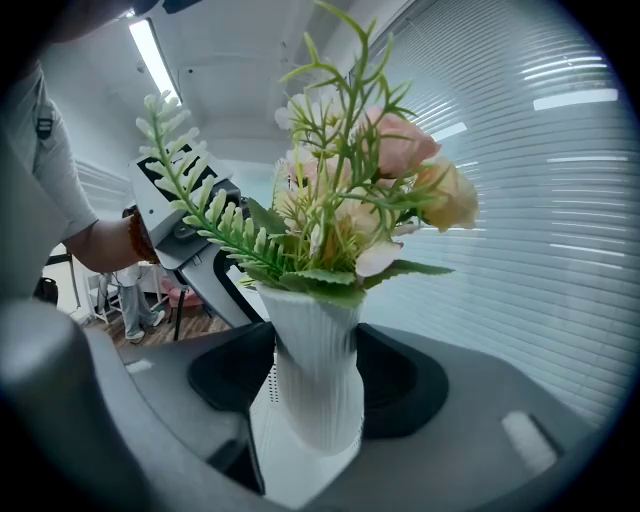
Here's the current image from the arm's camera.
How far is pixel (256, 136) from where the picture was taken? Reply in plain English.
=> The distance from the camera to pixel (256, 136) is 237.8 cm.
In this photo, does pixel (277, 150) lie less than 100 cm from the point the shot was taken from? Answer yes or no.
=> No.
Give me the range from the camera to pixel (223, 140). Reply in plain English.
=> Pixel (223, 140) appears at a camera distance of 217.7 cm.
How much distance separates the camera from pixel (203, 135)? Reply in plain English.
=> The camera sees pixel (203, 135) at a depth of 201.5 cm.
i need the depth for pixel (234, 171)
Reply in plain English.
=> Measured from the camera, pixel (234, 171) is 233.4 cm away.
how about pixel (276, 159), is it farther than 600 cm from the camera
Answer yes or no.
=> No.
